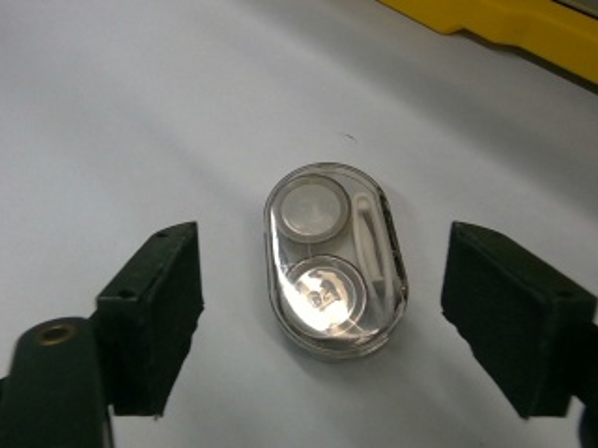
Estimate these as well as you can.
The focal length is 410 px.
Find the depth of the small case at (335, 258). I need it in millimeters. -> 122 mm or so.
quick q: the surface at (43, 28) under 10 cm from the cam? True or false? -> false
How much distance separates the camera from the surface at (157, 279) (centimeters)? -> It's roughly 7.0 cm from the lens.
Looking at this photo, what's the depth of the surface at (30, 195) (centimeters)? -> Maybe 15.9 cm.
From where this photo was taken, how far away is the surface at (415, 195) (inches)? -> Estimated at 5.9 in.
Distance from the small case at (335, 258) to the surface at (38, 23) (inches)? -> The distance is about 8.4 in.
